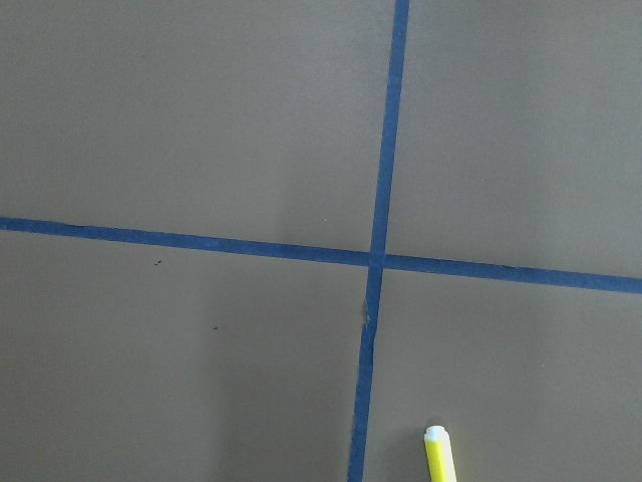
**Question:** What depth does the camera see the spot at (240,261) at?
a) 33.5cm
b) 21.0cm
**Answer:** a

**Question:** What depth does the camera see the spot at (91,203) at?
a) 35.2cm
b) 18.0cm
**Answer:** a

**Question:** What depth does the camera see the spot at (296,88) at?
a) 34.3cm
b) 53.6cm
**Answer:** a

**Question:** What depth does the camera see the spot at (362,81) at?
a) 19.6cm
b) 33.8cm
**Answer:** b

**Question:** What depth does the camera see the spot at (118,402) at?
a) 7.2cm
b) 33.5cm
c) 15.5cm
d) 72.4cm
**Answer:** b

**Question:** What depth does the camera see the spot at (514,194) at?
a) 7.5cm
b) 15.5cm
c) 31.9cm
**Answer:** c

